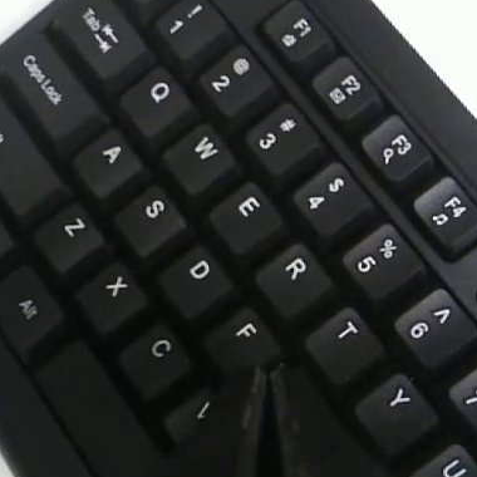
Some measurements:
<question>Does the direction the gripper faces take it within 2 centimeters of the keyboard at pixel (x=175, y=191)?</question>
<answer>no</answer>
<question>Tell me the along-axis distance from the gripper's tips to the keyboard at pixel (x=175, y=191). In cm, please.</question>
<answer>5.0 centimeters</answer>
